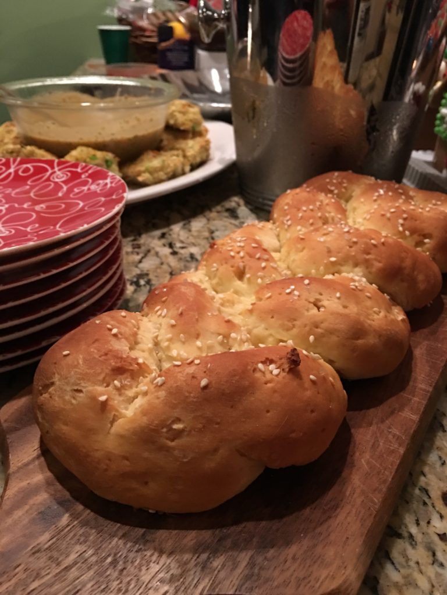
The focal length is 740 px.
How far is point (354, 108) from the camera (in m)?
1.030
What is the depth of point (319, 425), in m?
0.708
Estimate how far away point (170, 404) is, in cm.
68.8
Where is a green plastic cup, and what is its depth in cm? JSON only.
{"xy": [115, 42], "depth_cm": 175.1}
